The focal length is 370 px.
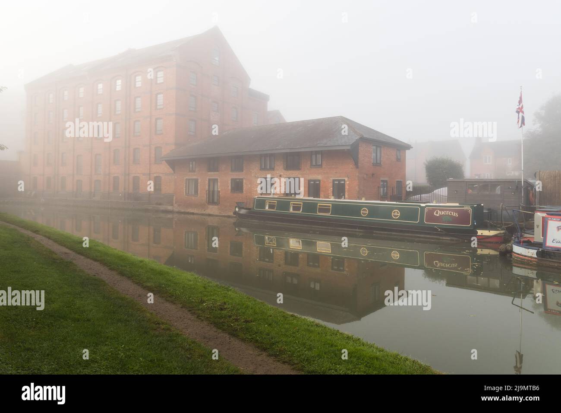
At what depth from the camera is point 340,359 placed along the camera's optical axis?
190 inches

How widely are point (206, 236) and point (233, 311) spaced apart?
1165 cm

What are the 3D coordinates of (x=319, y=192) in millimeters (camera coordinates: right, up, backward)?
(2524, 888, -24469)

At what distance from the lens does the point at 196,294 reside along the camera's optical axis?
7188mm

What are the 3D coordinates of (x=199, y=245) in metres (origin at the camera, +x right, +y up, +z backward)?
(-3.31, -1.59, -15.22)

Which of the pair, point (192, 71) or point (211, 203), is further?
point (192, 71)

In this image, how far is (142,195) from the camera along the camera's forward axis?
35219 millimetres

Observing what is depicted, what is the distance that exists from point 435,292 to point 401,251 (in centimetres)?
549

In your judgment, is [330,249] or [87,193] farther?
[87,193]

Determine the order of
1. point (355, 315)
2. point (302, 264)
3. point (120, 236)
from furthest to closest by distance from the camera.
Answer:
point (120, 236), point (302, 264), point (355, 315)

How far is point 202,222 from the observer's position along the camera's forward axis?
2406 centimetres

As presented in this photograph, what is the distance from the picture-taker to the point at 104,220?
24078mm

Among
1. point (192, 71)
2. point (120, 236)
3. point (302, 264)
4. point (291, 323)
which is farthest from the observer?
point (192, 71)

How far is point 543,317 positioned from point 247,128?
26.9 meters

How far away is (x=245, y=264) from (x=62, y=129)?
43.3 m

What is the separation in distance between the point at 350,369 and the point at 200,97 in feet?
115

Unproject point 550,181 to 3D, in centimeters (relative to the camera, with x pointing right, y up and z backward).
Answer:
(1347, 124, -1869)

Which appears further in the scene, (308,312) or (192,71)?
(192,71)

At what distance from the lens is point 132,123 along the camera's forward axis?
37.2 meters

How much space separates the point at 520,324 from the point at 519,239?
7284 millimetres

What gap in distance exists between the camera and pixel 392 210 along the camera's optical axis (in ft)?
61.4

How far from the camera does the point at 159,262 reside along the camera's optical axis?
11539 millimetres

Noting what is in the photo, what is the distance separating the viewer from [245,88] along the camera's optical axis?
41844 millimetres
